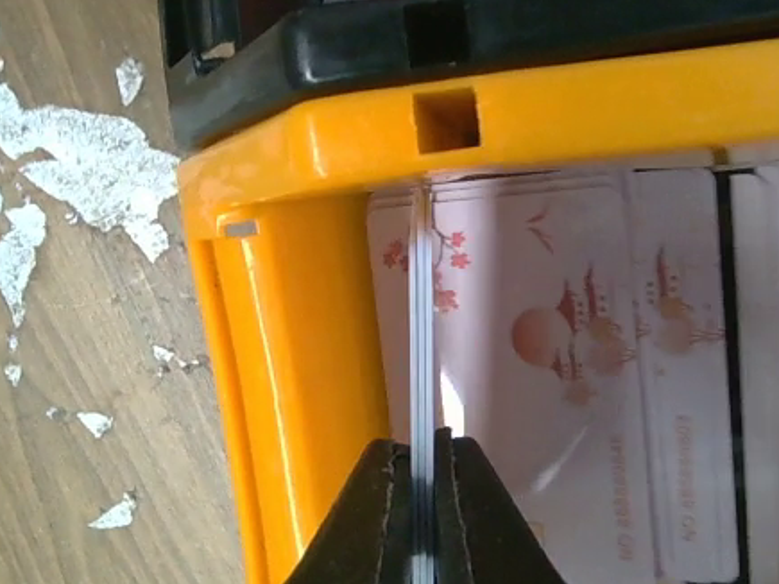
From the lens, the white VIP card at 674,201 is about 0.14 m away.
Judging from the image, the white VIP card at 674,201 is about 0.08 m long.
